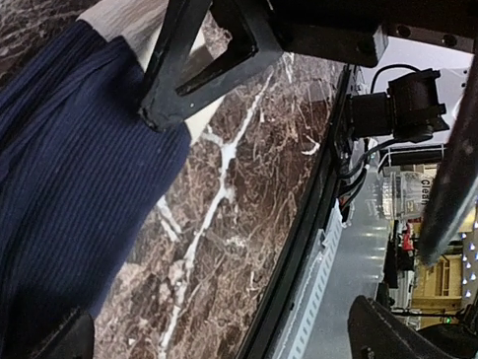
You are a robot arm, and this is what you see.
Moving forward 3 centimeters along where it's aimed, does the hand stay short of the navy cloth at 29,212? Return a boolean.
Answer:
False
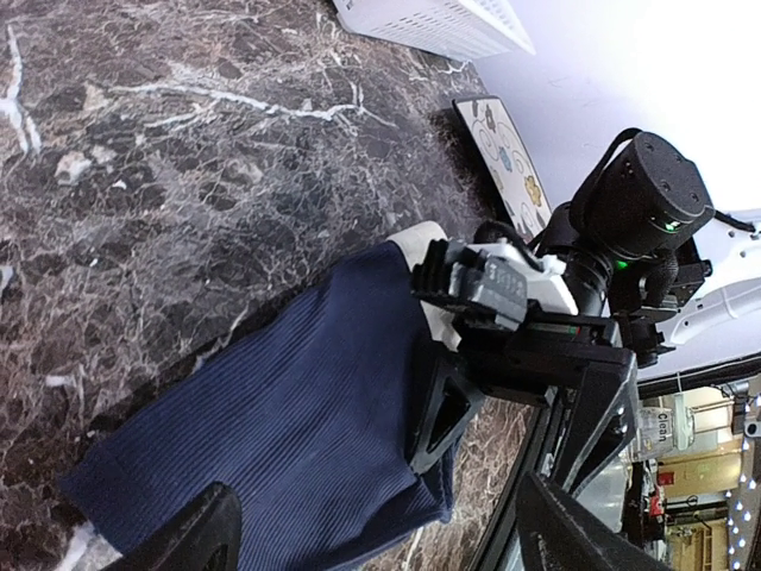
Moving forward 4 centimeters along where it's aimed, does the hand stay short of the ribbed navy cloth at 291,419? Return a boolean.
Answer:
True
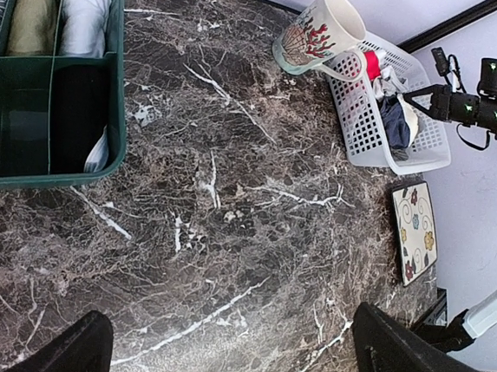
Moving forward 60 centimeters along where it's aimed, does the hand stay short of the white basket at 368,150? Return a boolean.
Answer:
False
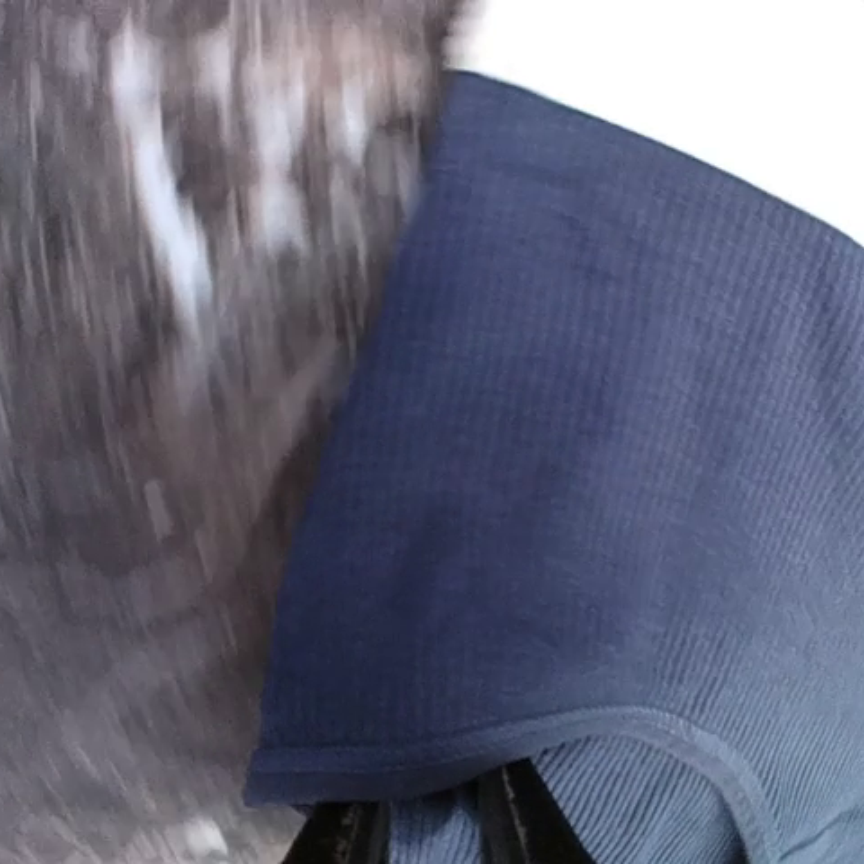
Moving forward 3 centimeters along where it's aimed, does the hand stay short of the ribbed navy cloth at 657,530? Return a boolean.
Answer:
False
